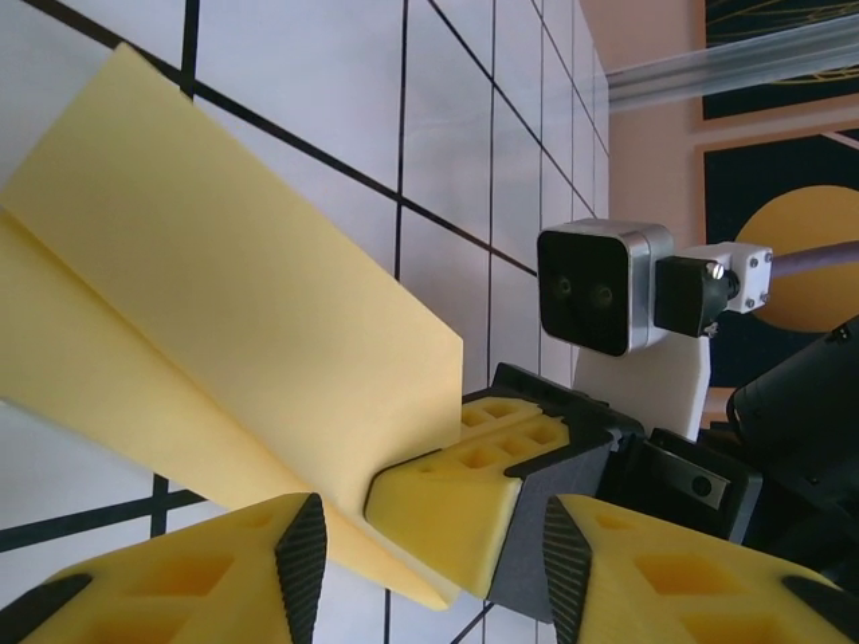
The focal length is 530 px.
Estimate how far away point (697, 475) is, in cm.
16.2
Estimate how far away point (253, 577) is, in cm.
6.4
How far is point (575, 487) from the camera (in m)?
0.151
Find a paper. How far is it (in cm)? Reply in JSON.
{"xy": [305, 356], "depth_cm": 12.1}
